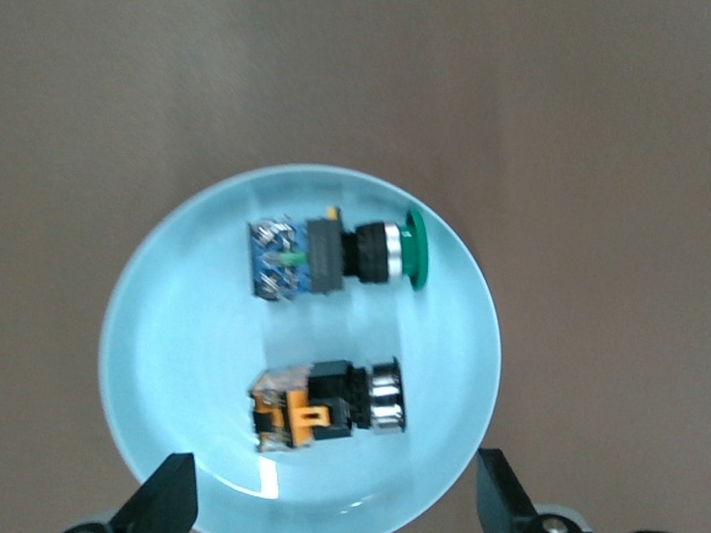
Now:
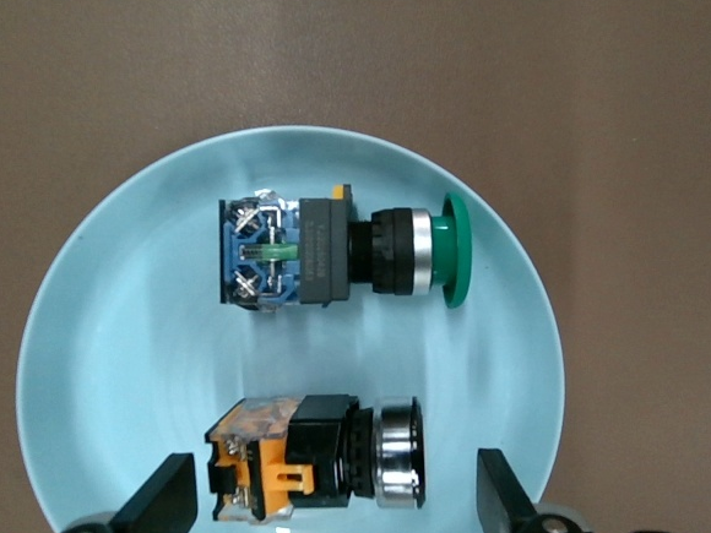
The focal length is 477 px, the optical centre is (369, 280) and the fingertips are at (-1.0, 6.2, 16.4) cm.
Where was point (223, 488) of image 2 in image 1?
[264, 428]
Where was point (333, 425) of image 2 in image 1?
[338, 379]
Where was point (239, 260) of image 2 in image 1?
[265, 266]
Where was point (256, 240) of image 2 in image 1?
[277, 251]
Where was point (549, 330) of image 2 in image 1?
[488, 308]
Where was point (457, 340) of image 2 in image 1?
[422, 313]
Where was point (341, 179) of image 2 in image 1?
[330, 201]
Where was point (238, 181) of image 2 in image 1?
[254, 206]
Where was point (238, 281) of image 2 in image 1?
[265, 281]
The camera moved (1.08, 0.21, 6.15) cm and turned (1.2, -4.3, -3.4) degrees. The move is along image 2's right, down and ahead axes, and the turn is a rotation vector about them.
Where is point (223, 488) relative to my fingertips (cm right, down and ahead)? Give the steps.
In image 1: (264, 428)
Lens distortion: small
Without the rotation = (264, 428) rotated by (-1.2, 4.3, 3.4) degrees = (292, 431)
Disparity in x = 292 − 223 = 69 px
Pixels from centre = 292 − 369 = -77 px
Depth = (focal length × move right − pixels from centre × move ahead) ÷ disparity = (477 × 1.08 − (-77) × 6.15) ÷ 69 = (515.16 − (-473.55)) ÷ 69 = 988.71 ÷ 69 = 14.3 cm
Right of the camera = (x − centre x) × depth ÷ focal length = (223 − 369) × 14.3 ÷ 477 = -4.4 cm
Down from the camera = (y − centre y) × depth ÷ focal length = (488 − 280) × 14.3 ÷ 477 = 6.2 cm
From the fingertips = (right, down, depth) − fingertips = (-4.4, 6.2, 14.3) − (-1.0, 6.2, 16.4) = (-3.4, 0.0, -2.1) cm
Is that point where the fingertips would close? maybe
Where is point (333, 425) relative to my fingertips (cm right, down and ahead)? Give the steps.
In image 1: (338, 379)
Lens distortion: small
Without the rotation = (338, 379) rotated by (-1.2, 4.3, 3.4) degrees = (368, 388)
Disparity in y = 388 − 425 = -37 px
Pixels from centre = 388 − 280 = 108 px
Depth = (focal length × move down − pixels from centre × move ahead) ÷ disparity = (477 × 0.21 − 108 × 6.15) ÷ (-37) = (100.17 − 664.2) ÷ (-37) = -564.03 ÷ (-37) = 15.2 cm
Right of the camera = (x − centre x) × depth ÷ focal length = (333 − 369) × 15.2 ÷ 477 = -1.1 cm
Down from the camera = (y − centre y) × depth ÷ focal length = (425 − 280) × 15.2 ÷ 477 = 4.6 cm
From the fingertips = (right, down, depth) − fingertips = (-1.1, 4.6, 15.2) − (-1.0, 6.2, 16.4) = (-0.1, -1.6, -1.2) cm
Is that point where the fingertips would close? maybe
